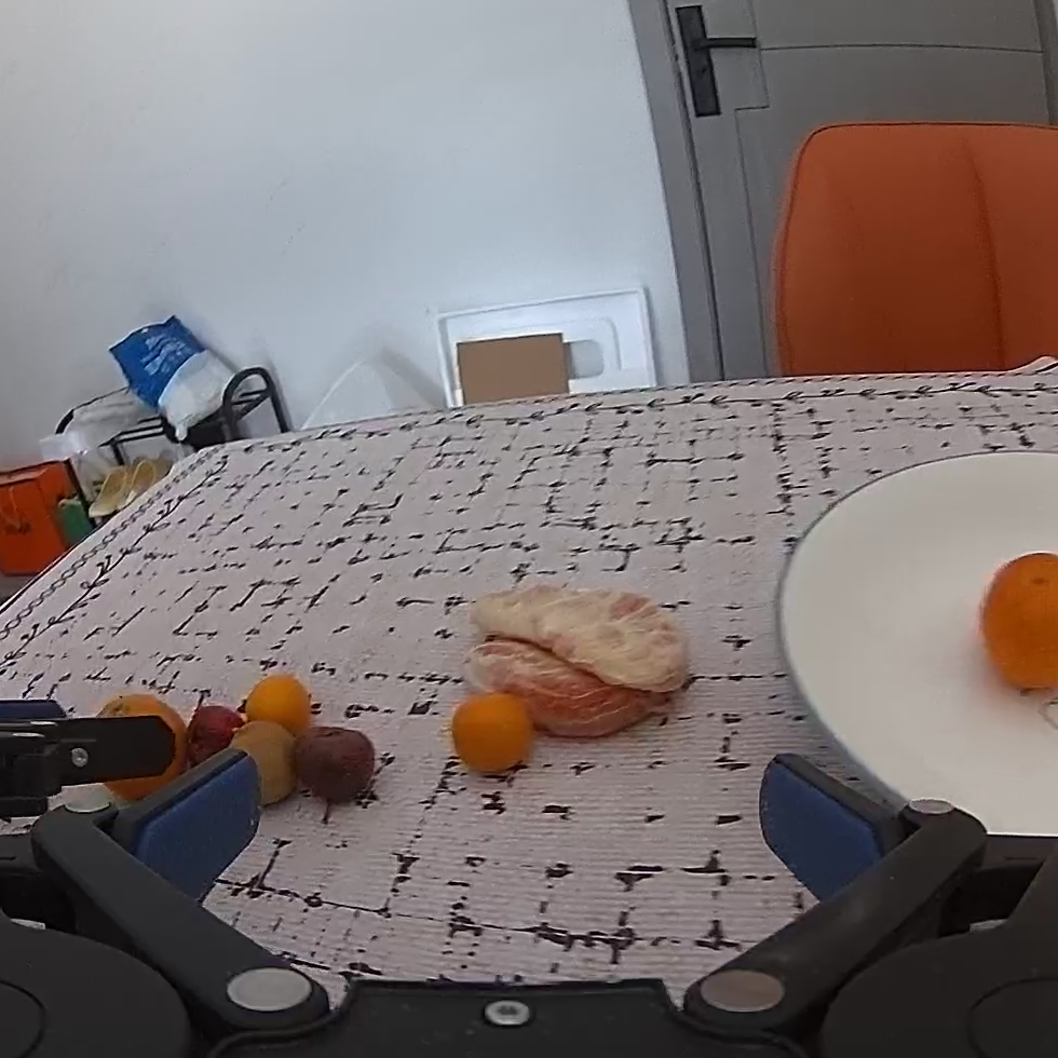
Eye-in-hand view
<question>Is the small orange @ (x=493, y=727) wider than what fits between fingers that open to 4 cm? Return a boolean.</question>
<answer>False</answer>
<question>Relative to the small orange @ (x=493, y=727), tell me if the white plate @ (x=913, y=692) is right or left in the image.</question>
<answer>Right</answer>
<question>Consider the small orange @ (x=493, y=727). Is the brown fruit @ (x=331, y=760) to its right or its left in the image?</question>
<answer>Left</answer>
